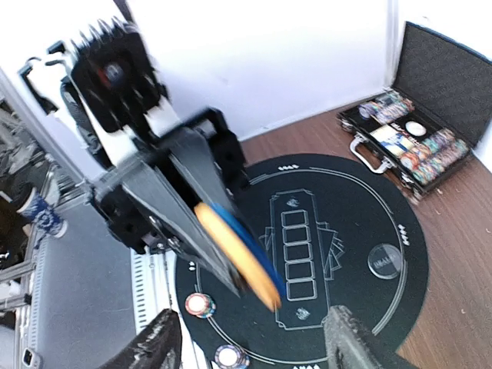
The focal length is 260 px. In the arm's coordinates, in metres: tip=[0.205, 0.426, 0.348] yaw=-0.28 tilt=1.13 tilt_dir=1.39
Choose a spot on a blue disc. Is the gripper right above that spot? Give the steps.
Blue disc: pixel (255, 250)
Spot straight below the gripper: (299, 355)
Error right in the picture ≈ 0.004 m
Error up in the picture ≈ 0.027 m
Picture right, in the arm's axes = (cos(yaw), sin(yaw)) = (cos(-0.28), sin(-0.28)) = (0.961, -0.276)
Picture up, in the arm's axes = (-sin(yaw), cos(yaw)) = (0.276, 0.961)
Move = error right × picture right + error up × picture up = 0.004 × (0.961, -0.276) + 0.027 × (0.276, 0.961) = (0.011, 0.025) m
Goal = tip + move = (0.205, 0.426) + (0.011, 0.025) = (0.216, 0.451) m
Length of the move = √(0.011² + 0.025²) = 0.027 m
Lined up (within 0.02 m)? 0.027 ≥ 0.02, so no
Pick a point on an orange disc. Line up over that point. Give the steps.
Orange disc: pixel (231, 245)
Spot straight below the gripper: (299, 355)
Error right in the picture ≈ -0.005 m
Error up in the picture ≈ 0.027 m
Picture right, in the arm's axes = (cos(yaw), sin(yaw)) = (cos(-0.28), sin(-0.28)) = (0.961, -0.276)
Picture up, in the arm's axes = (-sin(yaw), cos(yaw)) = (0.276, 0.961)
Move = error right × picture right + error up × picture up = -0.005 × (0.961, -0.276) + 0.027 × (0.276, 0.961) = (0.003, 0.027) m
Goal = tip + move = (0.205, 0.426) + (0.003, 0.027) = (0.208, 0.453) m
Length of the move = √(0.003² + 0.027²) = 0.027 m
Already lined up (within 0.02 m)? 0.027 ≥ 0.02, so no
